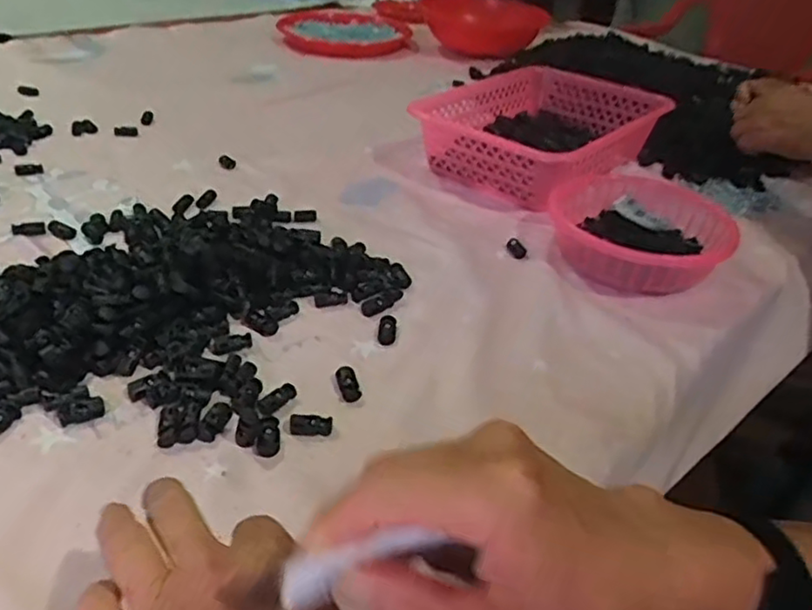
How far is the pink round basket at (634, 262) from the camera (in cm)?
64.2
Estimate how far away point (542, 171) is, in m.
0.776
